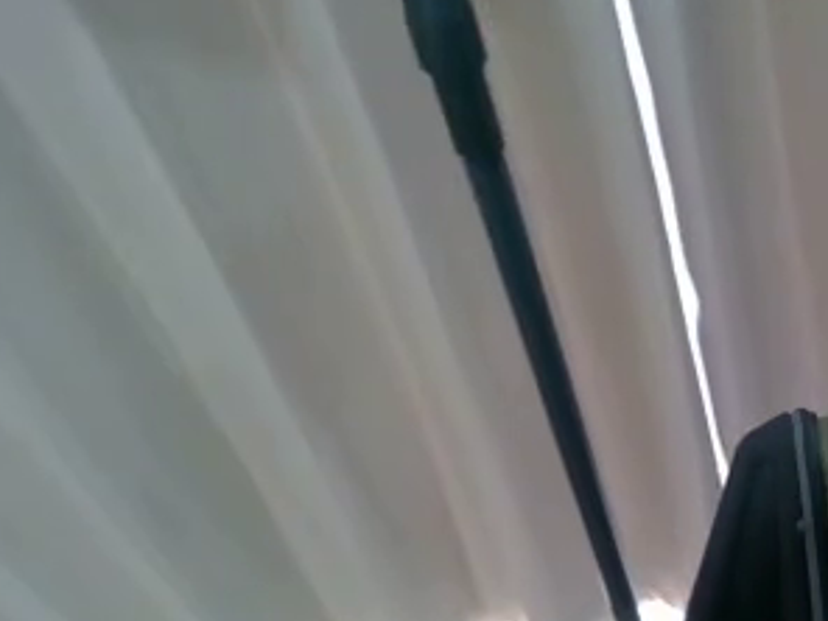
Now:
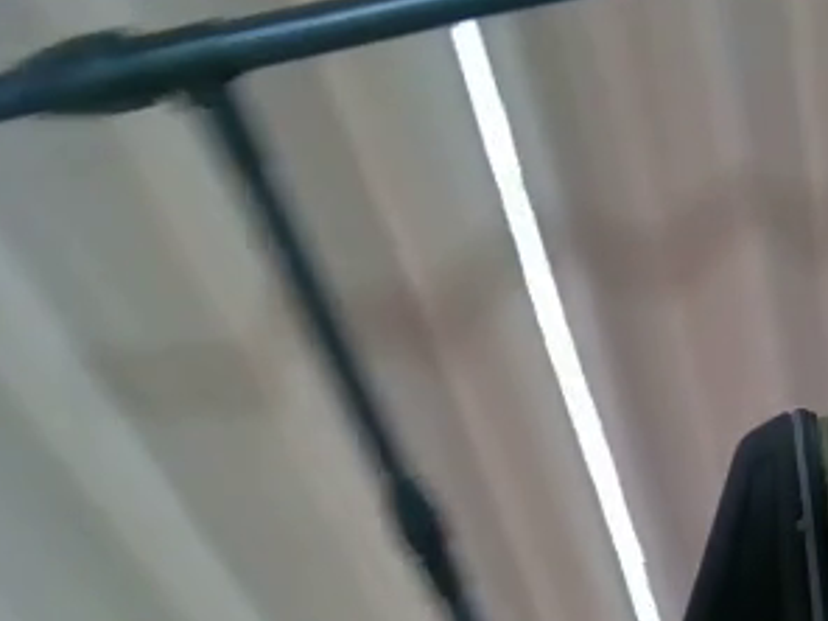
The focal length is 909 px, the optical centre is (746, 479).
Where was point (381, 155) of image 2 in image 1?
out of view
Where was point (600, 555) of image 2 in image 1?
[654, 289]
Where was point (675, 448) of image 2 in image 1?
[748, 157]
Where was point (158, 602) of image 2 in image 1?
[146, 322]
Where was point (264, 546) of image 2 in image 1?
[268, 247]
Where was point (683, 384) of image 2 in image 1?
[763, 70]
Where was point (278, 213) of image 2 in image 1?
out of view
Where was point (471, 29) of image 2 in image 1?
out of view
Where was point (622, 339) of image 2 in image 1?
out of view
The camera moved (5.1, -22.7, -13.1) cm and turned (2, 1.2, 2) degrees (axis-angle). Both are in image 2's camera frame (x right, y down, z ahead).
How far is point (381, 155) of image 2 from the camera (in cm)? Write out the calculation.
Match in image 1: out of view, so can't triangulate
Depth: about 74.2 cm
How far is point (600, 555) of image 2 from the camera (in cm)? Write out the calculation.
Match in image 1: (654, 289)
Lens distortion: small
Without the rotation = (654, 289) rotated by (-2, -1.2, -2) degrees = (629, 325)
Disparity in y = 325 - 555 = -230 px
Pixels from centre = 325 - 479 = -154 px
Depth = (focal length * move down - pixels from centre * move ahead) / disparity = (909 * (-22.7) - (-154) * (-13.1)) / (-230) = (-20634.3 - 2017.4) / (-230) = -22651.7 / (-230) = 98.5 cm
